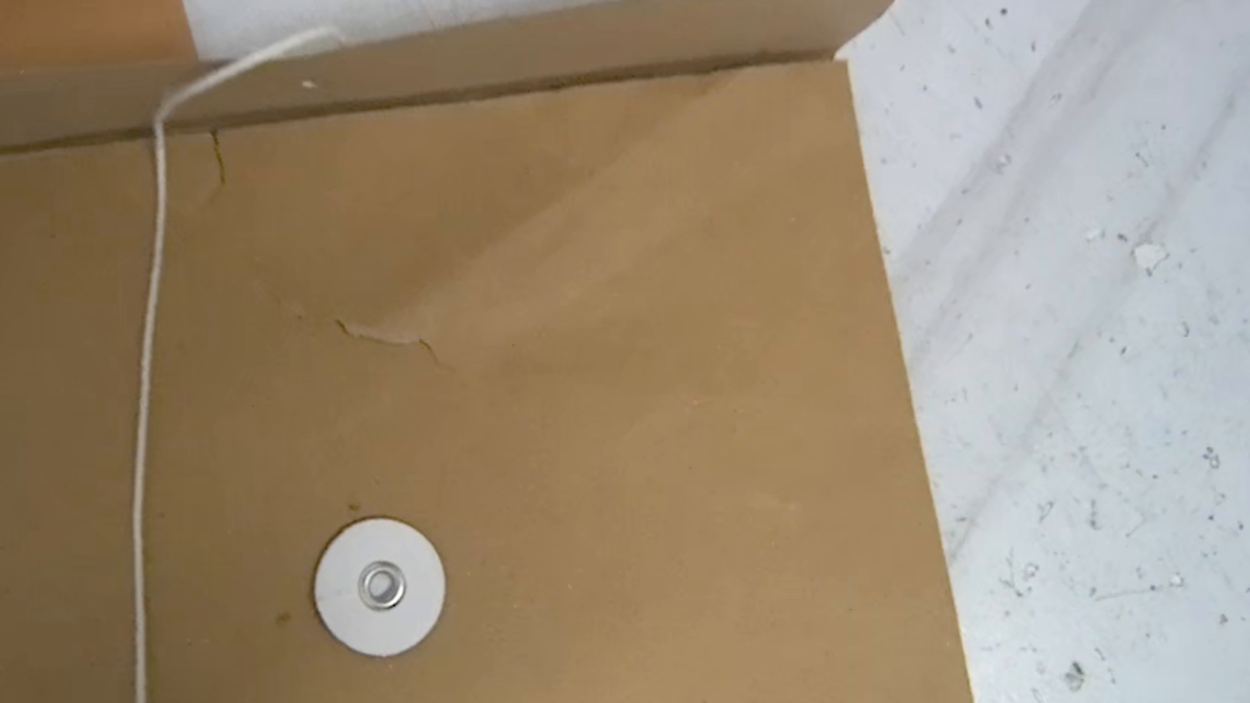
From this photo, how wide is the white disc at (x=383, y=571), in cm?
2.4 centimetres
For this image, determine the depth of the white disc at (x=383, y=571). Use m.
0.179 metres
